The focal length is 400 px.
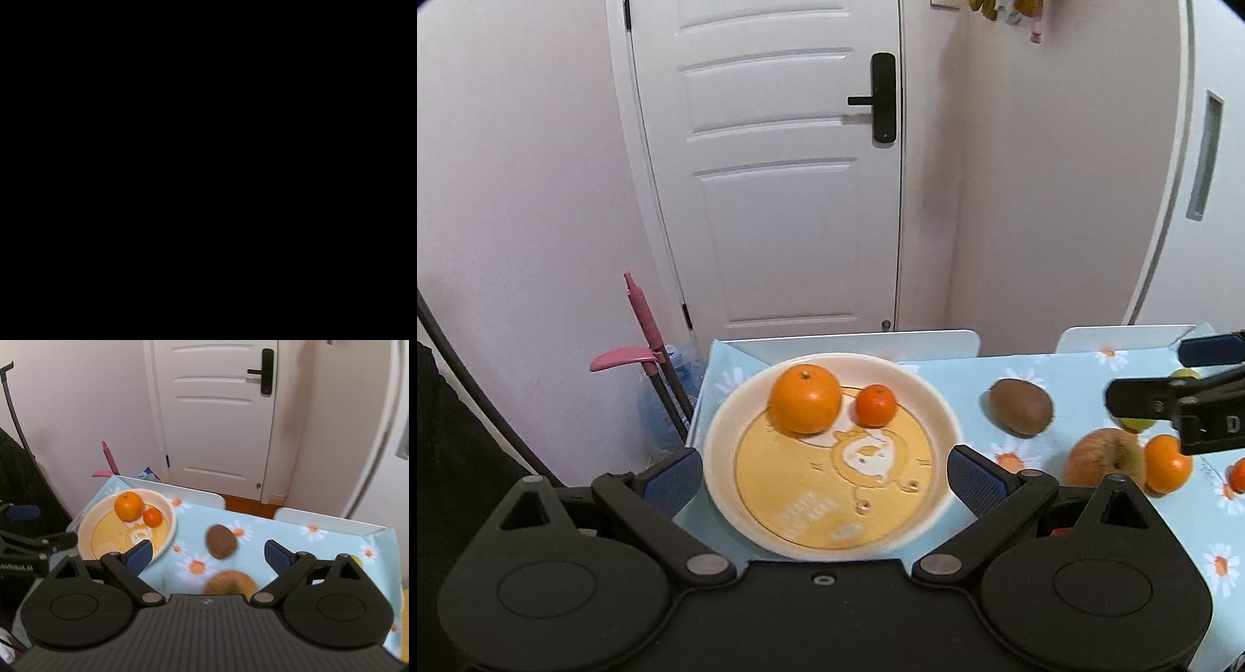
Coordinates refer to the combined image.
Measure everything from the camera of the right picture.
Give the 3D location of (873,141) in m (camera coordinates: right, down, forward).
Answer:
(0.124, -0.569, 1.055)

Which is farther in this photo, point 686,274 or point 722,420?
point 686,274

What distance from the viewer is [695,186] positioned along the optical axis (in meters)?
1.107

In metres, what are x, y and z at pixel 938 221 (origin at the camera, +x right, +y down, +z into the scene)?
(0.345, -0.374, 1.212)

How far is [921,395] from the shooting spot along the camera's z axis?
1.098ft

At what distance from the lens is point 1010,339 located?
912 mm

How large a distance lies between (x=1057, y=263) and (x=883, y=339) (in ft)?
1.611

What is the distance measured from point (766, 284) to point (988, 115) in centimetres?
89.1

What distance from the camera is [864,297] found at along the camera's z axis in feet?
4.557

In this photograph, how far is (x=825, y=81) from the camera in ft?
3.080

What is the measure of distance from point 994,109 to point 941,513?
37.64 inches

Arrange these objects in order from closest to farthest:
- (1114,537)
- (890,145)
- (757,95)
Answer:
1. (1114,537)
2. (757,95)
3. (890,145)

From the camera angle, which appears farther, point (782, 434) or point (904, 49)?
point (904, 49)

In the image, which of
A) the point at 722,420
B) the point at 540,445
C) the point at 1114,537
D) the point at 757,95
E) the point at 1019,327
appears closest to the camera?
the point at 1114,537

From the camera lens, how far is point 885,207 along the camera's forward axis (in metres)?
1.183

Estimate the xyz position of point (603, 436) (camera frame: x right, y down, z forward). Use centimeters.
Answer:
(-57.7, 24.8, 86.1)

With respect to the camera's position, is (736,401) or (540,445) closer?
(736,401)

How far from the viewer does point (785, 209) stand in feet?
3.855

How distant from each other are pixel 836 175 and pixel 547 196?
2.604 feet

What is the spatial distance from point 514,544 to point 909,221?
49.91 inches

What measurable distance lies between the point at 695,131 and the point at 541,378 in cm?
79.7

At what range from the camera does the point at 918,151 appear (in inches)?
42.02

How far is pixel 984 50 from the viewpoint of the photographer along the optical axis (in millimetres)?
763
